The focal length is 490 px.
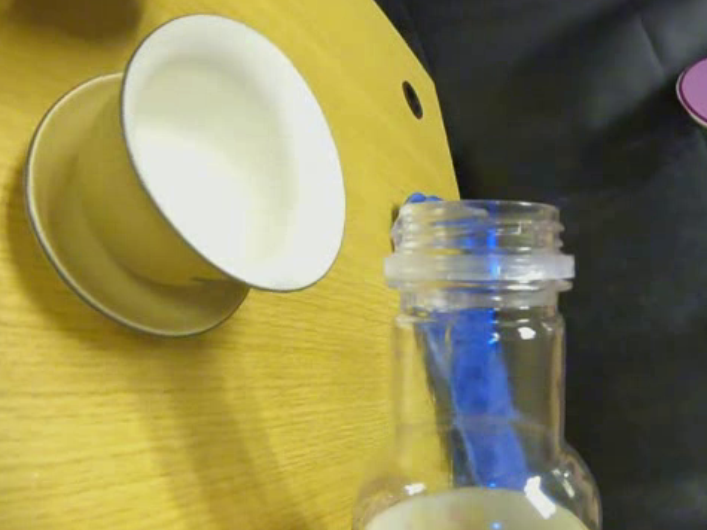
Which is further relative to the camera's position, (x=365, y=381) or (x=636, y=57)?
(x=636, y=57)

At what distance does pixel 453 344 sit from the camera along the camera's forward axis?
0.09 m

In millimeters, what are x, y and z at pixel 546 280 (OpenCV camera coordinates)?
(39, 3, 89)

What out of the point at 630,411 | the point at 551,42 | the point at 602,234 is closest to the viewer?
the point at 630,411

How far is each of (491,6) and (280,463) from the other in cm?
82.6

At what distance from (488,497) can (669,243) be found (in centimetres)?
50.2

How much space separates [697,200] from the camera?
1.459ft

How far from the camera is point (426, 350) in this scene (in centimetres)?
9.4

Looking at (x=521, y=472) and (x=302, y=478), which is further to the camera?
(x=302, y=478)

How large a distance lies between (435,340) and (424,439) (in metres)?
0.03

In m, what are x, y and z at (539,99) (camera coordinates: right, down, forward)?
(0.245, -0.279, 0.602)

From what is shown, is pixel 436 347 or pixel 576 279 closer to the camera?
pixel 436 347

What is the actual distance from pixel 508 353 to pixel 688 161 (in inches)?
21.65

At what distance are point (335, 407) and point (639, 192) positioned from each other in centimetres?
46.8

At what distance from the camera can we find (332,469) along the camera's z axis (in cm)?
21.6

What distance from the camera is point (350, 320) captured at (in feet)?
0.97

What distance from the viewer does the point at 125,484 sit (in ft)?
0.40

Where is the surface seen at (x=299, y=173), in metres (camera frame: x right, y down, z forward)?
(-0.020, -0.036, 0.163)

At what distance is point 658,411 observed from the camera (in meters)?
0.41

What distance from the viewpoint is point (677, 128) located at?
0.48 meters

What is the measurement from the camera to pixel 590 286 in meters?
0.50

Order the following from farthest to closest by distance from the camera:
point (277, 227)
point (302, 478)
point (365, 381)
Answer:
1. point (365, 381)
2. point (302, 478)
3. point (277, 227)

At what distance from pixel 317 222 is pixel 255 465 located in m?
0.11
